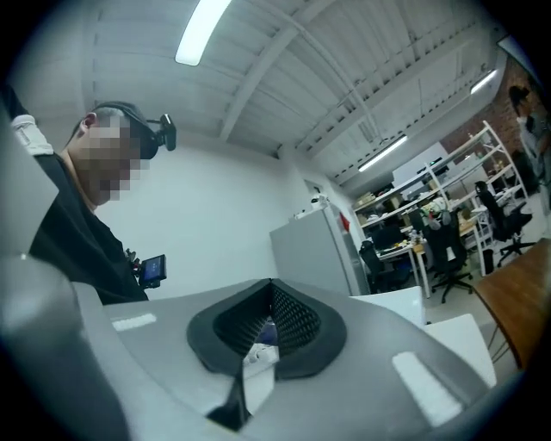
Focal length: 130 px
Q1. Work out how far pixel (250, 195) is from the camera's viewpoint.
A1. around 1.29 metres

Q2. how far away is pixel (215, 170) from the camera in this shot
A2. around 1.16 metres

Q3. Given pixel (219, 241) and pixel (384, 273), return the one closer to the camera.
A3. pixel (219, 241)

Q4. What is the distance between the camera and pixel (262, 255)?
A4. around 1.07 metres

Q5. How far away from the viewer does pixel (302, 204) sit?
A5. around 1.54 metres

